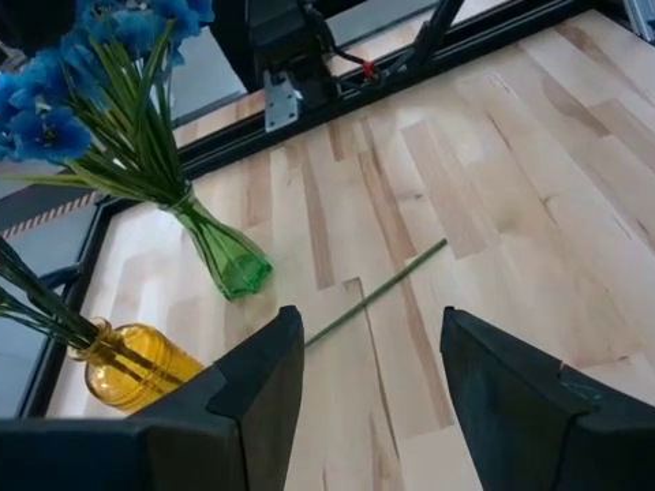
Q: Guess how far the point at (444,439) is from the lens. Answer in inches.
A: Roughly 12 inches.
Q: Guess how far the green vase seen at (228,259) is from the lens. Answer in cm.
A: It's 44 centimetres away.
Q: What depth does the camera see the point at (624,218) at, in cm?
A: 35 centimetres.
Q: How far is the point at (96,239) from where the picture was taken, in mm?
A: About 639 millimetres from the camera.
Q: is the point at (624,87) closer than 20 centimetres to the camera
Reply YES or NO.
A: NO
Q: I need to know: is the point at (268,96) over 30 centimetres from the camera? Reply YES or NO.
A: YES
